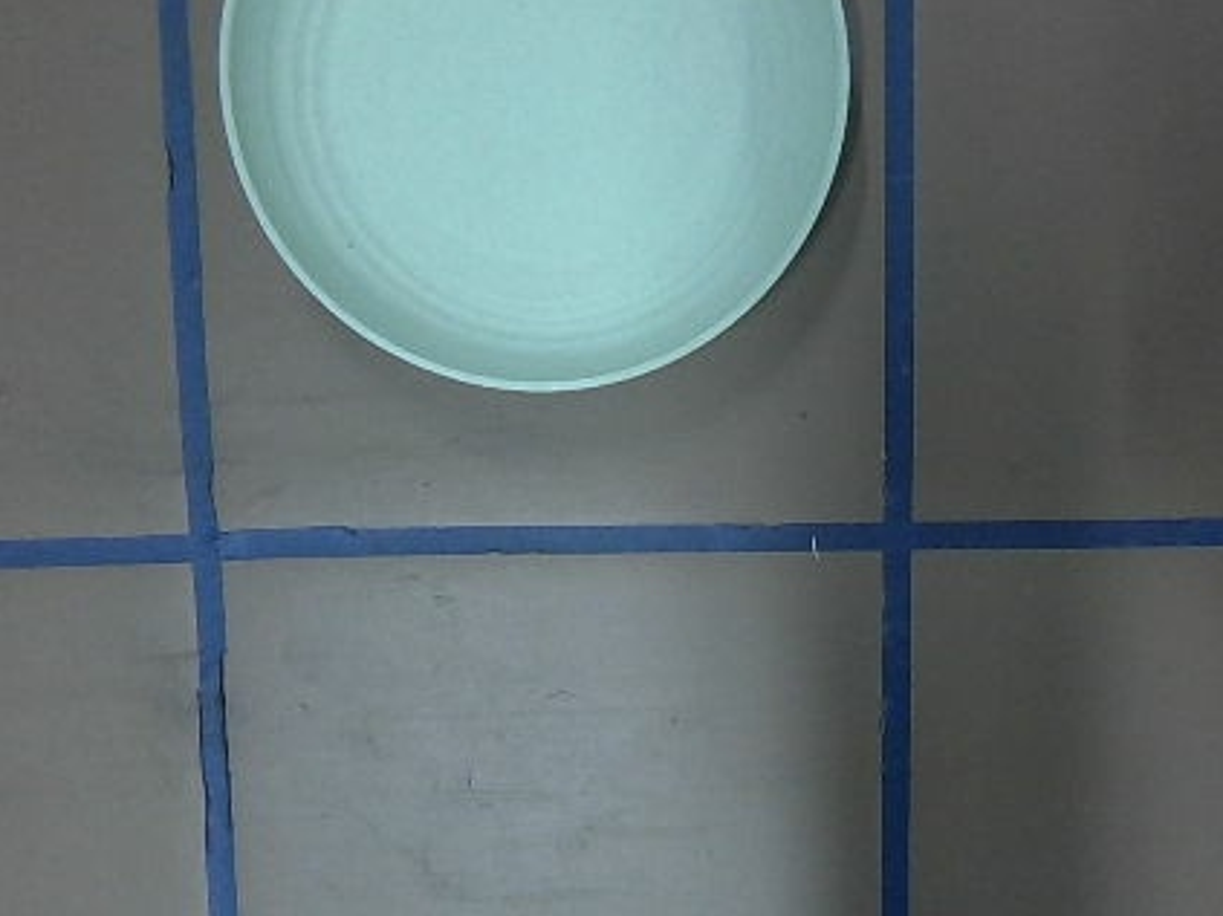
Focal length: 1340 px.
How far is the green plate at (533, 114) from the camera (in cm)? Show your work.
Actual size ≈ 19.9 cm
Edge pixels: (224, 124), (845, 124)
Size in the image = 845 - 224 = 621 px
Depth = focal length * actual size / size in the image = 1340 * 19.9 / 621 = 42.9 cm
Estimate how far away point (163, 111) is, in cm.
45.0
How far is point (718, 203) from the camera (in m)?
0.45
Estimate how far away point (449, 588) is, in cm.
46.9
